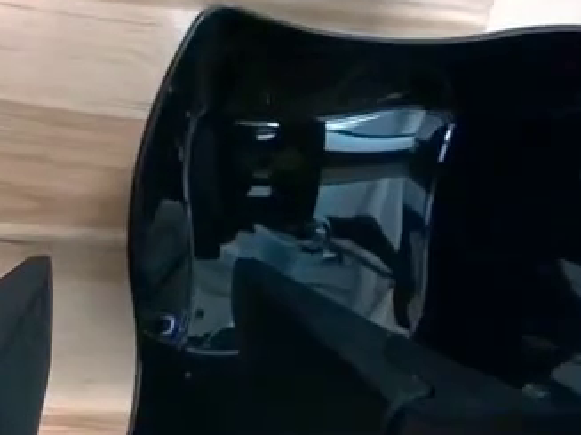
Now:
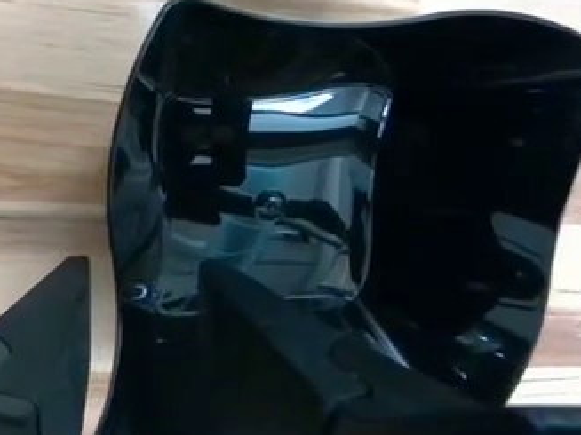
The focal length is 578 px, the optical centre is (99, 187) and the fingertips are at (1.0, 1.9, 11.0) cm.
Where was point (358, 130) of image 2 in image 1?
[410, 153]
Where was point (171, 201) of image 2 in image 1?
[199, 226]
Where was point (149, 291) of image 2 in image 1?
[176, 326]
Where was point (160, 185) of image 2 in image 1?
[189, 209]
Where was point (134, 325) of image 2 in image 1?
[156, 361]
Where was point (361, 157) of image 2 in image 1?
[417, 181]
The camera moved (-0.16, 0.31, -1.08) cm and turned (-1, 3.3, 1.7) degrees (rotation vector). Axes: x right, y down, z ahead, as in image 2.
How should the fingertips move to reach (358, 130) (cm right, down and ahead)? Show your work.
In image 1: (410, 153)
Lens distortion: small
Corrected for the turn = (410, 153) rotated by (1, -3.3, -1.7) degrees = (367, 135)
Parallax in x = 367 - 358 = 9 px, too small to triangulate
Depth: about 11.4 cm
Right of the camera = (x - centre x) * depth / focal length = (358 - 99) * 11.4 / 578 = 5.1 cm
Down from the camera = (y - centre y) * depth / focal length = (130 - 187) * 11.4 / 578 = -1.1 cm
From the fingertips = (right, down, depth) - fingertips = (5.1, -1.1, 11.4) - (1.0, 1.9, 11.0) = (4.1, -3.0, 0.4) cm
Between the fingers? no
